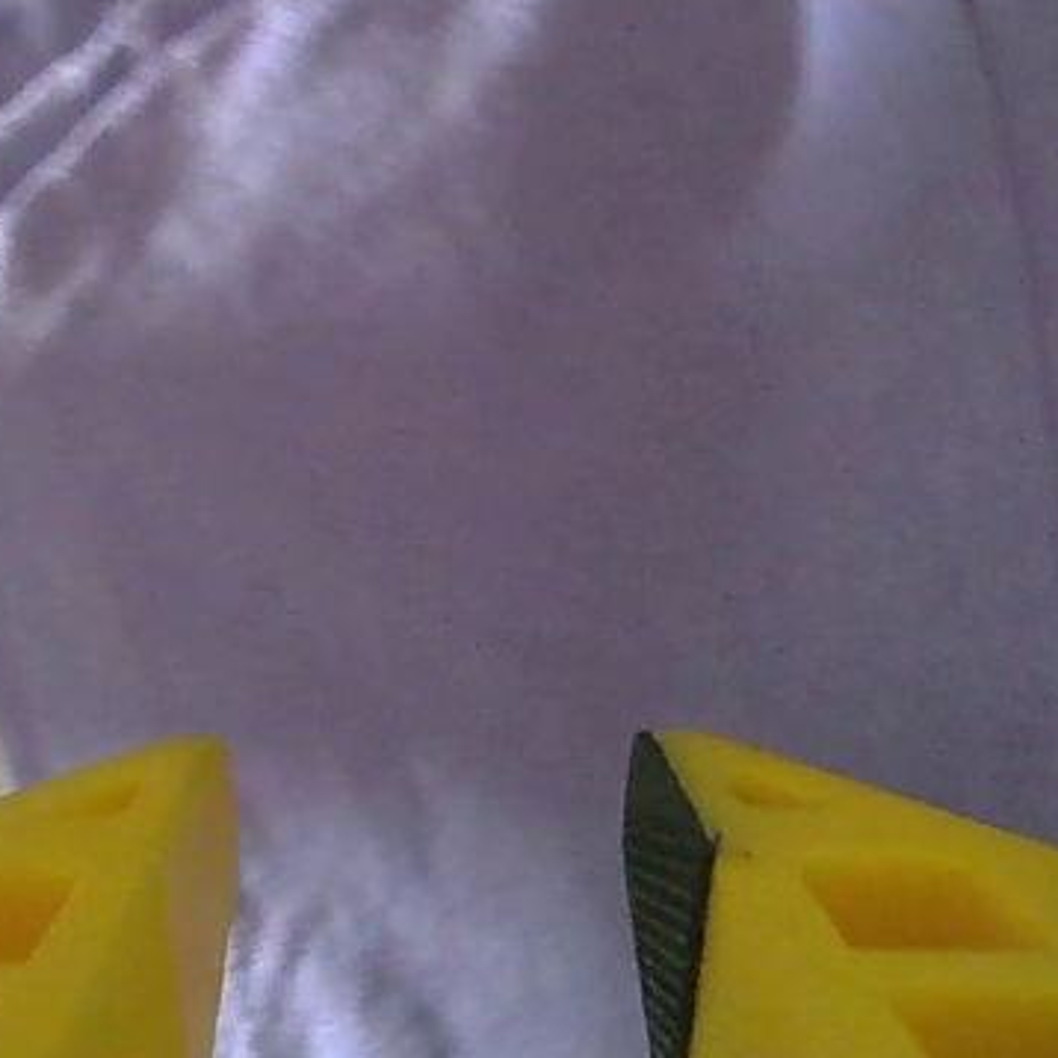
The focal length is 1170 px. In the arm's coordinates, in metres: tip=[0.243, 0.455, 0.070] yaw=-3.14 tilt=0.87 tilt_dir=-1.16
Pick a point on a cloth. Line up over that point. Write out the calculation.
Cloth: pixel (681, 208)
Where the gripper would land: (629, 779)
Gap right in the image ~ 0.013 m
Gap up in the image ~ 0.073 m
Image right, in the arm's axes = (cos(yaw), sin(yaw)) = (cos(-3.14), sin(-3.14)) = (-1.000, -0.002)
Image up, in the arm's axes = (-sin(yaw), cos(yaw)) = (0.002, -1.000)
Move = gap right * image right + gap up * image up = 0.013 * (-1.000, -0.002) + 0.073 * (0.002, -1.000) = (-0.013, -0.073) m
Target = tip + move = (0.243, 0.455) + (-0.013, -0.073) = (0.230, 0.382) m
Length of the move = sqrt((-0.013)**2 + (-0.073)**2) = 0.074 m
Lined up already (within 0.02 m)? 0.074 >= 0.02, so no
